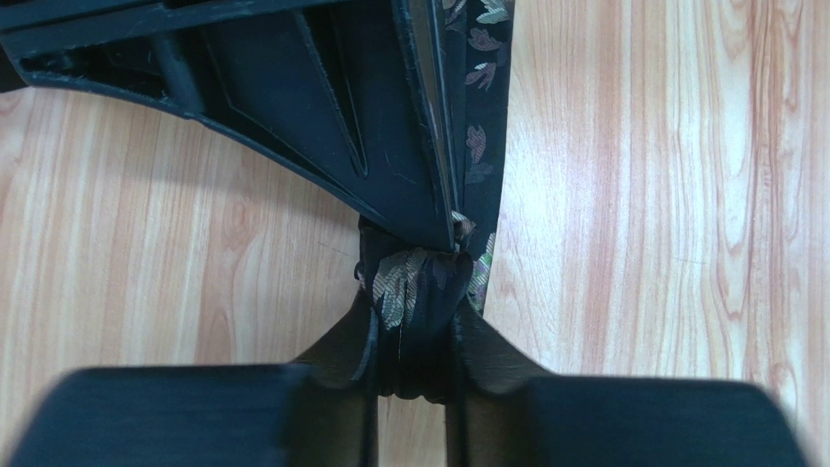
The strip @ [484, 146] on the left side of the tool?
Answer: No.
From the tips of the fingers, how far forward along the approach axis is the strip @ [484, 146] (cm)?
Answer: The strip @ [484, 146]: 4.2 cm.
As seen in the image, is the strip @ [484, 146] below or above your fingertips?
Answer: The strip @ [484, 146] appears above the fingertips in the image.
